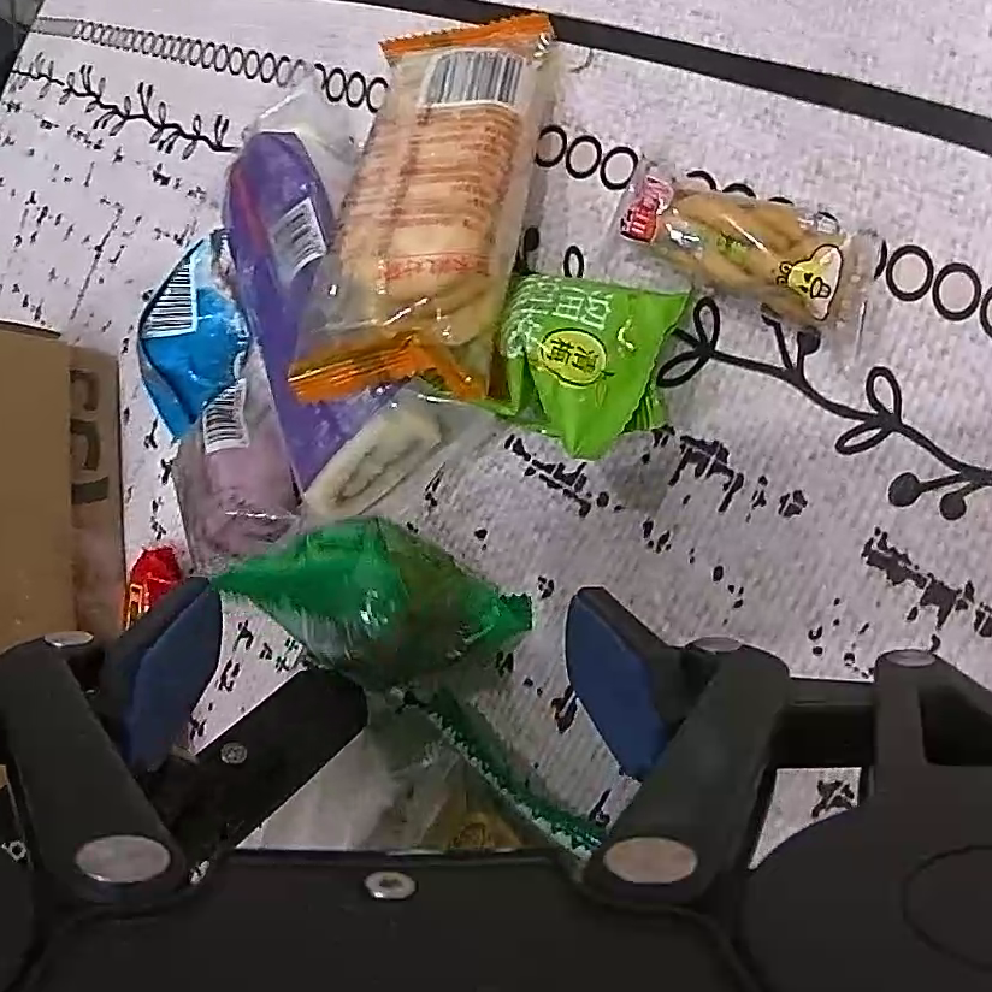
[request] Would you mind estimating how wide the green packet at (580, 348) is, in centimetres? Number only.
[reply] 3.2
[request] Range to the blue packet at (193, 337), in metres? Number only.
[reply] 0.268
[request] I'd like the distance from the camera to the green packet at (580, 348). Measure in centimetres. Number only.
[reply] 17.4
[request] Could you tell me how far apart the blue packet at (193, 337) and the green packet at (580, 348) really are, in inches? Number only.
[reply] 5.3
